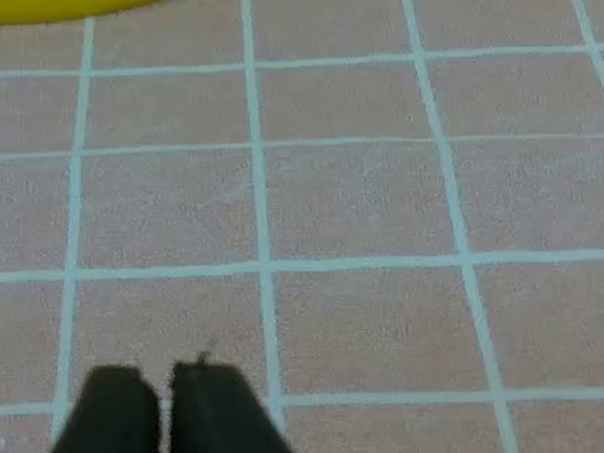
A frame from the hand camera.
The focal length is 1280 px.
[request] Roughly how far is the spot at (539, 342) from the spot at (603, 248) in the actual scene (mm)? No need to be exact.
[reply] 34
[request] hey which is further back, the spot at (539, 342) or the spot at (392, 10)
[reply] spot at (392, 10)
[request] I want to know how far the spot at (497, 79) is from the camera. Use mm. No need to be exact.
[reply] 366
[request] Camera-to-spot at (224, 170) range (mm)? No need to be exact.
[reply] 340
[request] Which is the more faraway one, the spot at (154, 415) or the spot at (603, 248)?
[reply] spot at (603, 248)
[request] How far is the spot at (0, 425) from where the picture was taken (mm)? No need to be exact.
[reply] 284
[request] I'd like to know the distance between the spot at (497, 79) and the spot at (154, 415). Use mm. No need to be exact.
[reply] 276
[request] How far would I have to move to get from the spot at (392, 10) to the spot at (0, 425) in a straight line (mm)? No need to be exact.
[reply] 178
